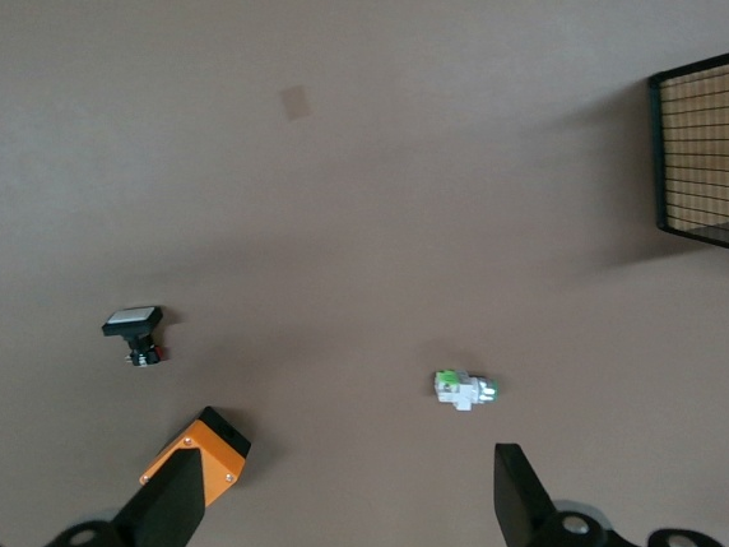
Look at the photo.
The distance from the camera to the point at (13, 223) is 0.52 m.
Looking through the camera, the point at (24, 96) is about 0.49 m away.
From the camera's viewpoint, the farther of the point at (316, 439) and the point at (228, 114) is the point at (316, 439).
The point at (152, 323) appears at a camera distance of 0.52 m.
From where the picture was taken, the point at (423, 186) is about 0.50 m away.
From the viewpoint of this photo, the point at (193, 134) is 0.49 m away.
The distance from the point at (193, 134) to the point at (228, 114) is 0.04 m.
